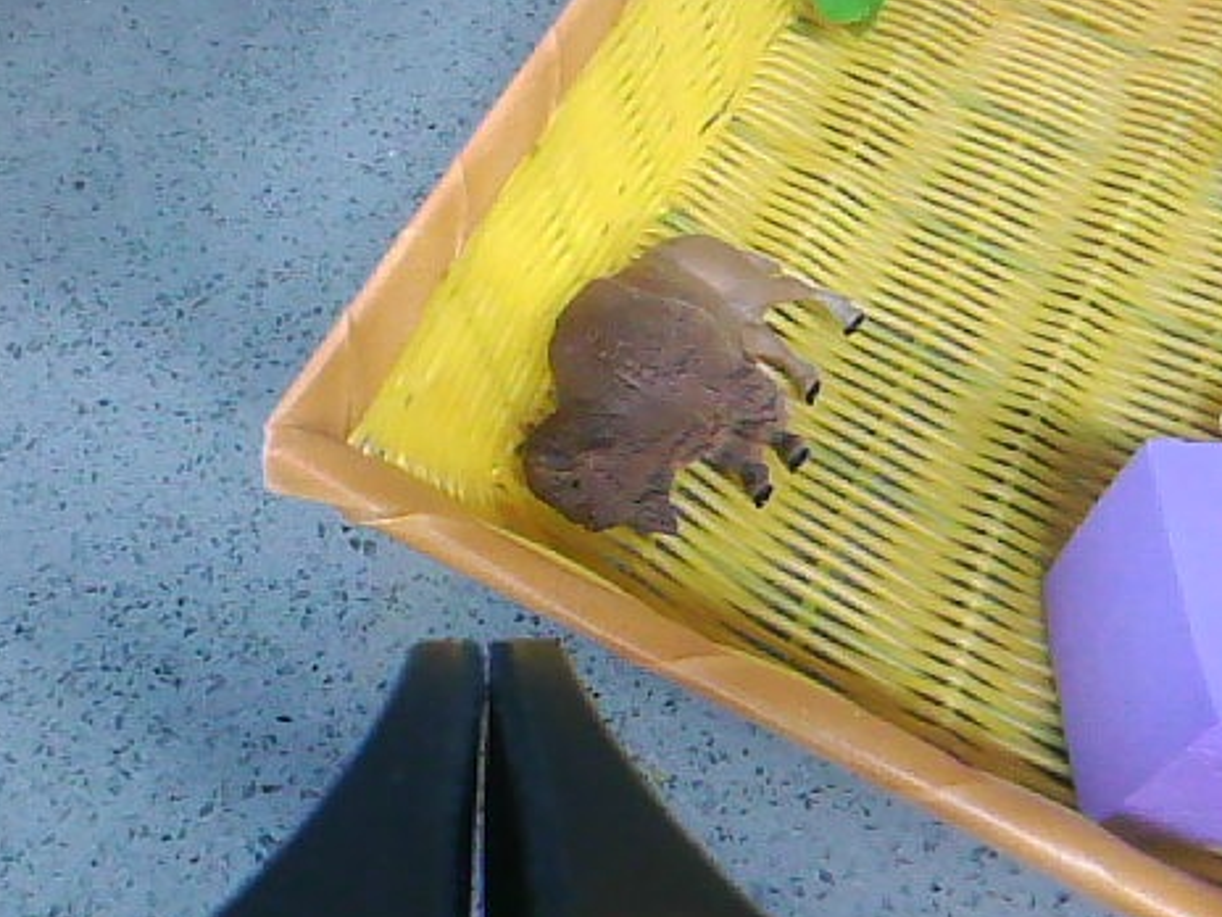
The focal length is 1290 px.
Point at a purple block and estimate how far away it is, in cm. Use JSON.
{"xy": [1204, 646], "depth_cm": 22.9}
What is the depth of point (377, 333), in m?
0.241
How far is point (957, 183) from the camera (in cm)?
35.8
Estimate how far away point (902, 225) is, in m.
0.350
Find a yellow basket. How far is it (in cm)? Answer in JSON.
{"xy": [520, 106], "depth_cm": 26.9}
